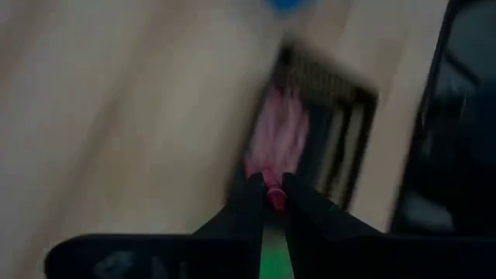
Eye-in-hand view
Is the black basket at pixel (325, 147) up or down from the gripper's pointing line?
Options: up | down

down

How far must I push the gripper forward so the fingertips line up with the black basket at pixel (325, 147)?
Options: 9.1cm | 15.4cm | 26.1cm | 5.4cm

15.4cm

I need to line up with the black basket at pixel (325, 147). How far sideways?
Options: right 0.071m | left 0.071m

right 0.071m

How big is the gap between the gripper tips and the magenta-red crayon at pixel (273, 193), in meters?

0.017m

